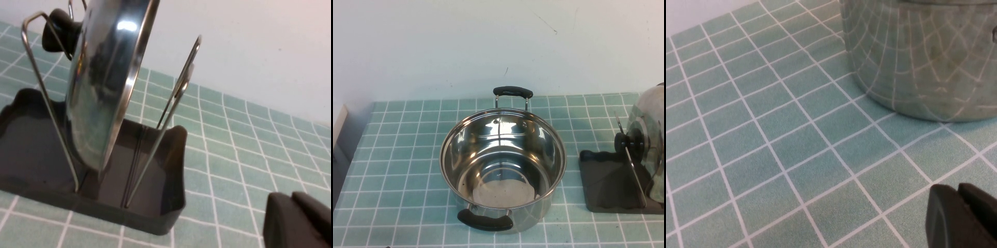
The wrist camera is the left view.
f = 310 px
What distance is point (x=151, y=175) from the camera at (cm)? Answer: 38.3 centimeters
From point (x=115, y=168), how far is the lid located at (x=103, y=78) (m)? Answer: 0.198 meters
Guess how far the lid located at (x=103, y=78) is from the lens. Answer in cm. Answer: 18.9 centimeters
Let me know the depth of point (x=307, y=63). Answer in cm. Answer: 61.9 centimeters
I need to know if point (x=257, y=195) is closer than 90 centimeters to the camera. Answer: Yes
